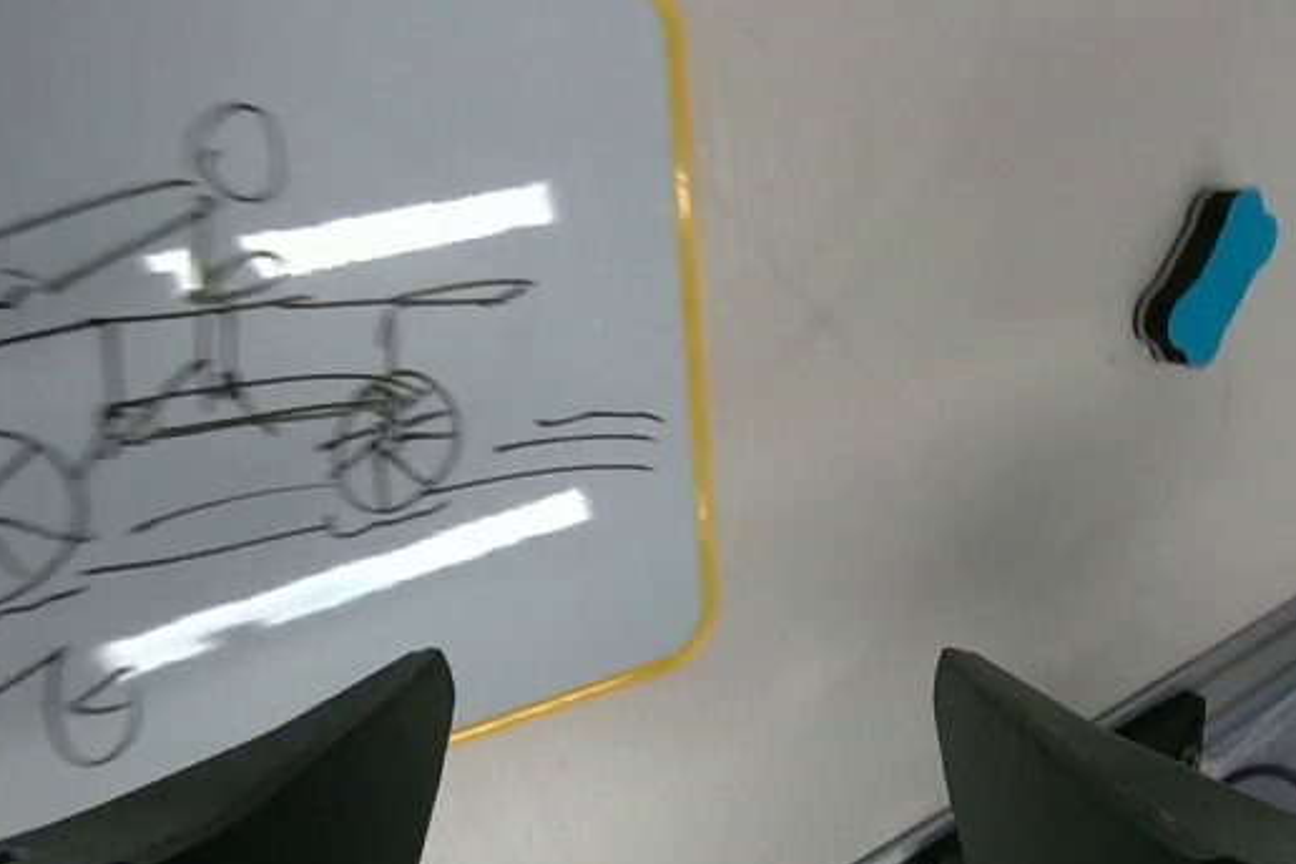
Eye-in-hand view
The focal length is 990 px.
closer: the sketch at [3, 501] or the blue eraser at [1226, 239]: sketch
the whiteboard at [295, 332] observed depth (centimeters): 24.2
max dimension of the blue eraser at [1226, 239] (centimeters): 7.8
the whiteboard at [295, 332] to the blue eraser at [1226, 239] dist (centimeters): 36.3
